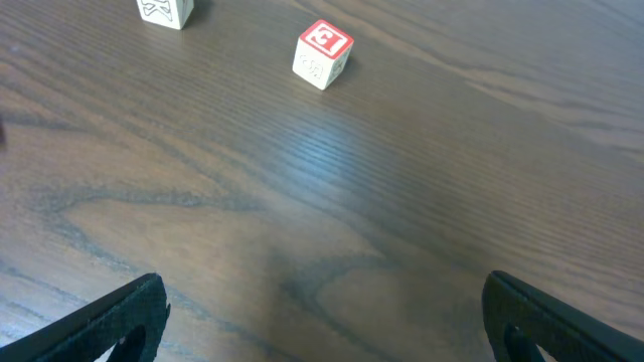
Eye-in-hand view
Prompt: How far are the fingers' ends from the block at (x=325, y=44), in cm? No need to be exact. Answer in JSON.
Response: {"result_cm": 18}

